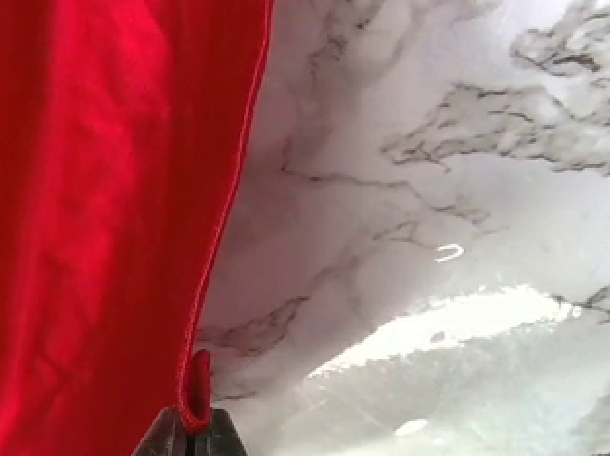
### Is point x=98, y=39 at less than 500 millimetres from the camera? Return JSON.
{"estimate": true}

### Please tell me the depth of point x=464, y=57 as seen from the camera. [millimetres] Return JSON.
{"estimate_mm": 206}

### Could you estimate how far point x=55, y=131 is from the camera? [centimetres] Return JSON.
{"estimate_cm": 25.2}

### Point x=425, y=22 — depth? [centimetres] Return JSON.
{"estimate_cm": 20.9}

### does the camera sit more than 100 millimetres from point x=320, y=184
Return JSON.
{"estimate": true}

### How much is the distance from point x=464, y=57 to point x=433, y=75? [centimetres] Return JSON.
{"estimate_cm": 0.9}

